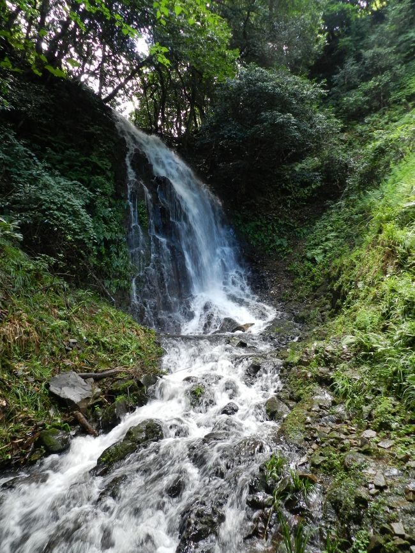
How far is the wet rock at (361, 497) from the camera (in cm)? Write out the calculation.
Endpoints: (362, 487), (362, 507)
Physical size ≈ 15.7 cm
Apparent size = 507 - 487 = 20 px
Focal length ≈ 270 px
Depth = focal length × physical size / apparent size = 270 × 15.7 / 20 = 211.9 cm
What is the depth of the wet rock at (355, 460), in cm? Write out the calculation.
Endpoints: (343, 459), (366, 459)
Physical size ≈ 20.8 cm
Apparent size = 366 - 343 = 23 px
Depth = focal length × physical size / apparent size = 270 × 20.8 / 23 = 244.2 cm
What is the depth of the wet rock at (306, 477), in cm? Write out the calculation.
Endpoints: (298, 473), (317, 481)
Physical size ≈ 19.9 cm
Apparent size = √((317 - 298)² + (481 - 473)²) = 21 px
Depth = focal length × physical size / apparent size = 270 × 19.9 / 21 = 255.9 cm
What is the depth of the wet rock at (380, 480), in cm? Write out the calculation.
Endpoints: (379, 471), (379, 489)
Physical size ≈ 14.4 cm
Apparent size = 489 - 471 = 18 px
Depth = focal length × physical size / apparent size = 270 × 14.4 / 18 = 216.0 cm
